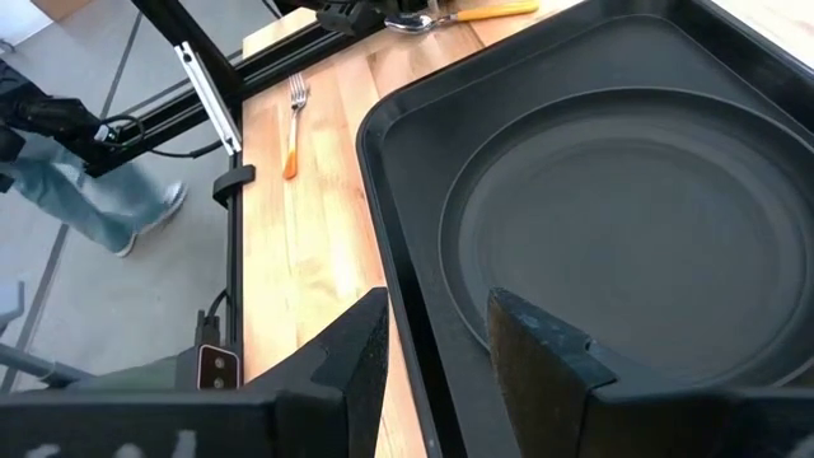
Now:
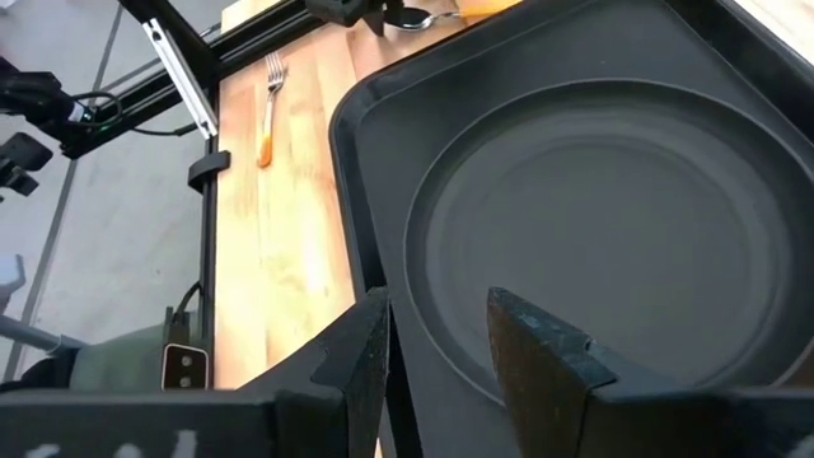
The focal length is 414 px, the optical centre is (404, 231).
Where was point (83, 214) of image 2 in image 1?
[84, 241]
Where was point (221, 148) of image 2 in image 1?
[246, 162]
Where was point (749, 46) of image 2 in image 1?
[758, 57]
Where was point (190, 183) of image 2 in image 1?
[214, 197]
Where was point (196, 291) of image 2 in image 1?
[223, 299]
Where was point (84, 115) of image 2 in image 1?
[109, 134]
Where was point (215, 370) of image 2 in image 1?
[245, 373]
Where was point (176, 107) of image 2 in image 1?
[196, 128]
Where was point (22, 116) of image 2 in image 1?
[51, 136]
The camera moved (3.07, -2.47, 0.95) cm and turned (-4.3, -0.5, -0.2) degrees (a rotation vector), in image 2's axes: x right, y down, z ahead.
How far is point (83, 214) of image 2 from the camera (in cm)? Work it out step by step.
Same point in image 1: (84, 241)
Lens distortion: small
Corrected for the turn = (84, 241) rotated by (4.3, 0.5, 0.2) degrees = (89, 209)
Parallax in x = 89 − 83 = 6 px, too small to triangulate
Depth by eye ≈ 213.8 cm
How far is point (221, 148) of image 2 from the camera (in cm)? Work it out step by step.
Same point in image 1: (246, 162)
Lens distortion: small
Corrected for the turn = (246, 162) rotated by (4.3, 0.5, 0.2) degrees = (248, 129)
Parallax in x = 248 − 221 = 27 px
Pixels from centre = 248 − 404 = -156 px
Depth = (focal length × move right − pixels from centre × move ahead) / parallax = (414 × 3.07 − (-156) × 0.95) / 27 = (1270.98 − (-148.2)) / 27 = 1419.18 / 27 = 52.6 cm
